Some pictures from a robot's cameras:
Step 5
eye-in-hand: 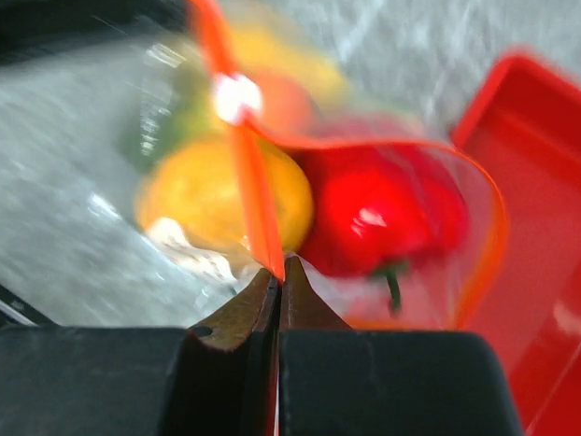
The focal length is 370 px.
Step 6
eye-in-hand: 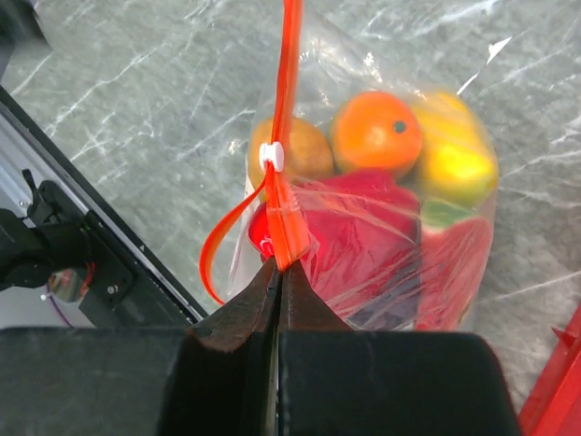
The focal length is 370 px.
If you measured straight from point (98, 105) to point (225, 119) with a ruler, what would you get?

19.1 centimetres

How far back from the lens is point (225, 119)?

42.0 centimetres

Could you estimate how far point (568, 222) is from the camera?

31.7 centimetres

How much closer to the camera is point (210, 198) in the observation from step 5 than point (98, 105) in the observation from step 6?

33.6 centimetres

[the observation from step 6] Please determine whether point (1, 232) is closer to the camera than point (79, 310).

yes

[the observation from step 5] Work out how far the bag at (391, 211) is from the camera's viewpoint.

17.0 centimetres

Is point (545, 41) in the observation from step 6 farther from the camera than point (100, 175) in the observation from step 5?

no

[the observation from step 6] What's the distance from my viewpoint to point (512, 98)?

32.1 centimetres

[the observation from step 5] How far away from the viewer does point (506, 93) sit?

37.9 centimetres

